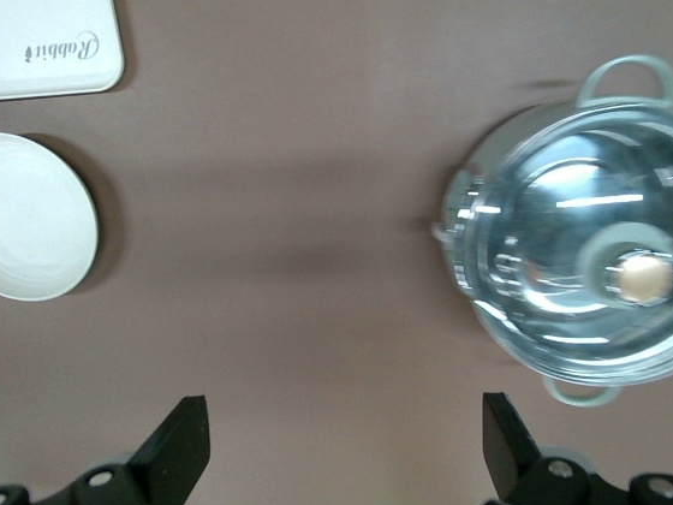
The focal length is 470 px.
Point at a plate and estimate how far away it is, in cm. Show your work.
Position in the image: (31, 219)
Edges: (44, 147), (44, 299)
Apparent span = 299 - 147 = 152 px
Physical span ~ 18.5 cm
Distance = focal length * physical span / apparent span = 470 * 18.5 / 152 = 57.2 cm
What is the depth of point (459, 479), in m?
0.602
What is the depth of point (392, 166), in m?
0.505
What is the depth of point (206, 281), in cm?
56.0
